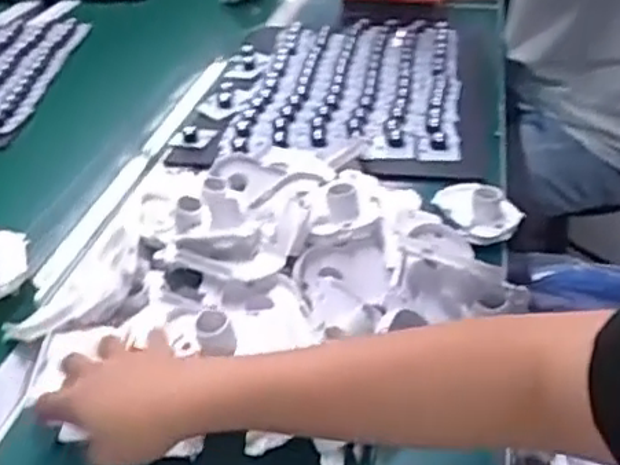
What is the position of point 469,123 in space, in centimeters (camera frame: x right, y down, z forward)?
(20.5, -14.1, 100.5)

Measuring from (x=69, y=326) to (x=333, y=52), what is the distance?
2.019ft

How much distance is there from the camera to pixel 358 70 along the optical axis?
996 mm

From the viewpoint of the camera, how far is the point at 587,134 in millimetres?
1136

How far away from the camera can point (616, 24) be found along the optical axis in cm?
105.0

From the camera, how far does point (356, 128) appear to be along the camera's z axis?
0.858 m

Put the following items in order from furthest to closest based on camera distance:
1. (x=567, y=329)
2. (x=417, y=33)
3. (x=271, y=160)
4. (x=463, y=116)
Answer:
(x=417, y=33)
(x=463, y=116)
(x=271, y=160)
(x=567, y=329)

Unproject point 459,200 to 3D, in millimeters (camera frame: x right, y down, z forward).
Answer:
(143, -31, 749)

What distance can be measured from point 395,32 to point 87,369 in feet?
2.457

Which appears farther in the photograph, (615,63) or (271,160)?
(615,63)

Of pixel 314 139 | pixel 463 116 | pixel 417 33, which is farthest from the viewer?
pixel 417 33

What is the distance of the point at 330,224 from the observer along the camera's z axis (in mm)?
663

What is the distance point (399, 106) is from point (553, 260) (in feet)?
0.833

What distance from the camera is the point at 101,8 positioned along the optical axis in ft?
4.526

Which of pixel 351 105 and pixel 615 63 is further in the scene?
pixel 615 63

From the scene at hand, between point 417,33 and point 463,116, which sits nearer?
point 463,116

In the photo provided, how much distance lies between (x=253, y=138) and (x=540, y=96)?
481 millimetres

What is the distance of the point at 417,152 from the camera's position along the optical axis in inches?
33.73

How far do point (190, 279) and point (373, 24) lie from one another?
0.601 meters

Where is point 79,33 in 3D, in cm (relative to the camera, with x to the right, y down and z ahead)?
(-35.7, -30.7, 120.6)

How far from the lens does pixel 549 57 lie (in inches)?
42.97

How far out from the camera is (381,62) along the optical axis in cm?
100.4

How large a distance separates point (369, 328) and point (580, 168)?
0.732m
